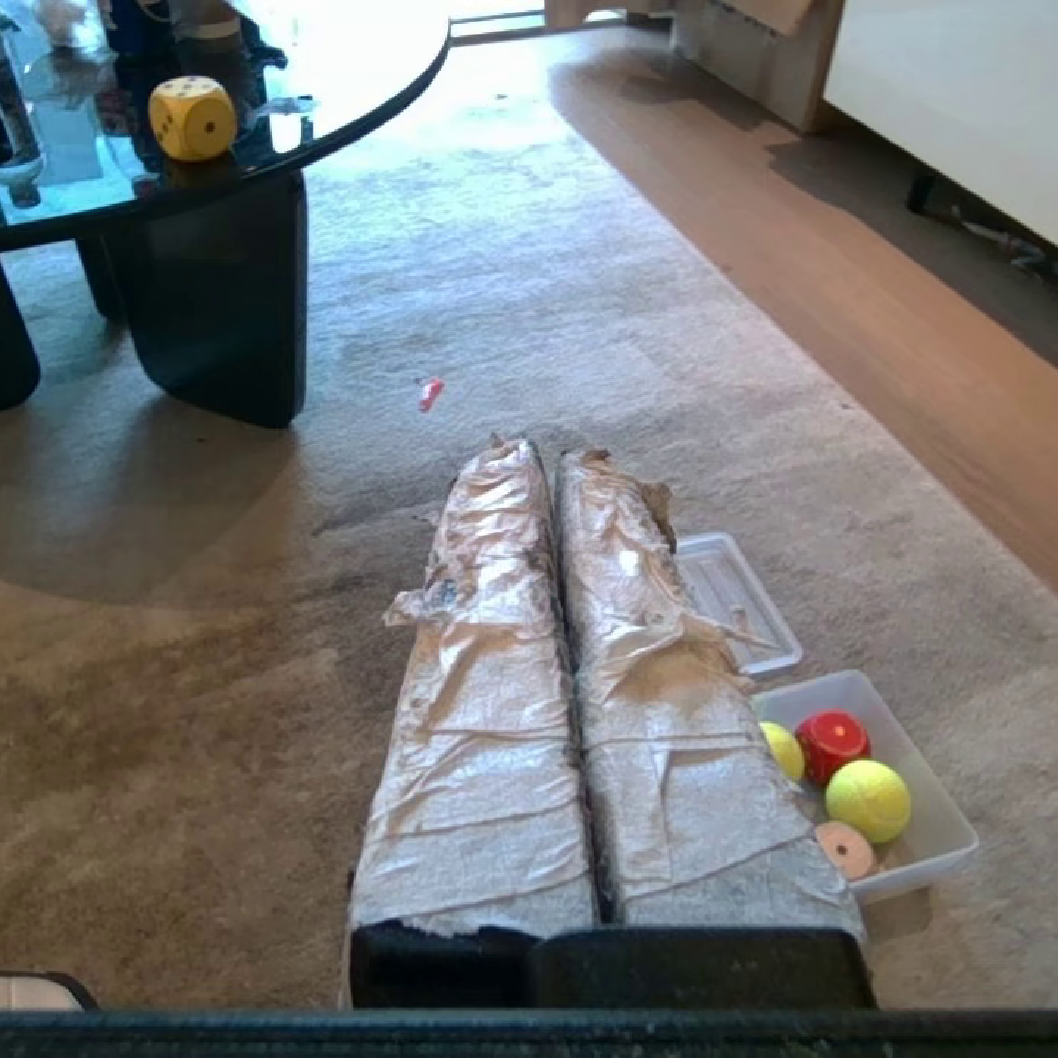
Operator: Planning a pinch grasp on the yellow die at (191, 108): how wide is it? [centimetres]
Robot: 6.5 cm, roughly.
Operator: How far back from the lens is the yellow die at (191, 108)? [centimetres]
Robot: The camera is 72.7 cm from the yellow die at (191, 108).
